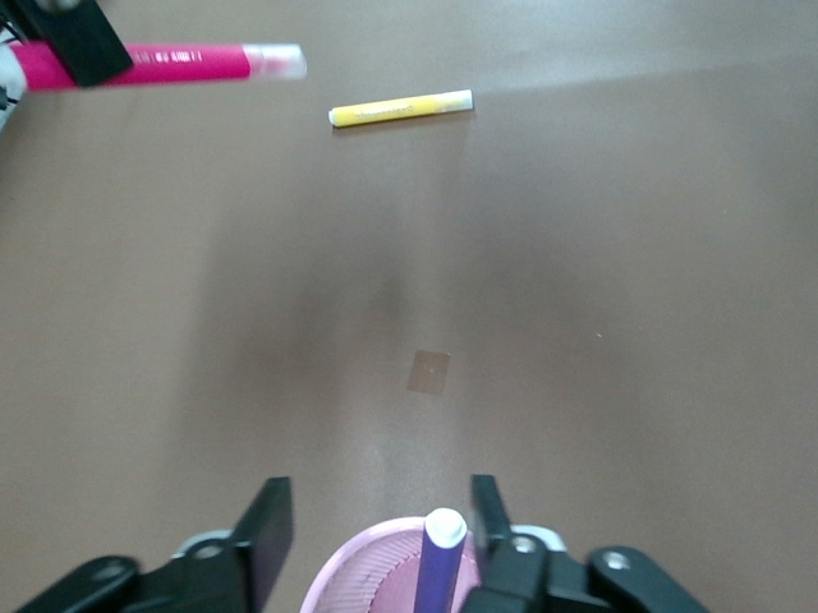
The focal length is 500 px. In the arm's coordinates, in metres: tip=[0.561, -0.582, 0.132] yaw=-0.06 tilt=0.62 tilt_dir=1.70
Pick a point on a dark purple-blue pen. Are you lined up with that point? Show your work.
Dark purple-blue pen: at (440, 568)
Spot straight below the gripper: (409, 521)
Offset right in the picture ≈ 0.019 m
Offset up in the picture ≈ -0.022 m
Picture right, in the arm's axes = (cos(yaw), sin(yaw)) = (cos(-0.06), sin(-0.06)) = (0.998, -0.060)
Picture up, in the arm's axes = (-sin(yaw), cos(yaw)) = (0.060, 0.998)
Move = offset right · picture right + offset up · picture up = 0.019 · (0.998, -0.060) + (-0.022) · (0.060, 0.998) = (0.018, -0.023) m
Goal = tip + move = (0.561, -0.582) + (0.018, -0.023) = (0.579, -0.605) m
Distance to move = √(0.018² + (-0.023)²) = 0.029 m
Lined up (within 0.02 m)? 0.029 ≥ 0.02, so no
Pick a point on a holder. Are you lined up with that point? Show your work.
Holder: at (364, 584)
Spot straight below the gripper: (409, 521)
Offset right in the picture ≈ -0.023 m
Offset up in the picture ≈ -0.023 m
Picture right, in the arm's axes = (cos(yaw), sin(yaw)) = (cos(-0.06), sin(-0.06)) = (0.998, -0.060)
Picture up, in the arm's axes = (-sin(yaw), cos(yaw)) = (0.060, 0.998)
Move = offset right · picture right + offset up · picture up = -0.023 · (0.998, -0.060) + (-0.023) · (0.060, 0.998) = (-0.024, -0.022) m
Goal = tip + move = (0.561, -0.582) + (-0.024, -0.022) = (0.537, -0.604) m
Distance to move = √((-0.024)² + (-0.022)²) = 0.033 m
Lined up (within 0.02 m)? 0.033 ≥ 0.02, so no
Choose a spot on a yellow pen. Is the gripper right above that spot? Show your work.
Yellow pen: at (400, 109)
Spot straight below the gripper: (409, 521)
Offset right in the picture ≈ -0.014 m
Offset up in the picture ≈ 0.360 m
Picture right, in the arm's axes = (cos(yaw), sin(yaw)) = (cos(-0.06), sin(-0.06)) = (0.998, -0.060)
Picture up, in the arm's axes = (-sin(yaw), cos(yaw)) = (0.060, 0.998)
Move = offset right · picture right + offset up · picture up = -0.014 · (0.998, -0.060) + 0.360 · (0.060, 0.998) = (0.008, 0.360) m
Goal = tip + move = (0.561, -0.582) + (0.008, 0.360) = (0.569, -0.222) m
Distance to move = √(0.008² + 0.360²) = 0.360 m
Lined up (within 0.02 m)? 0.360 ≥ 0.02, so no
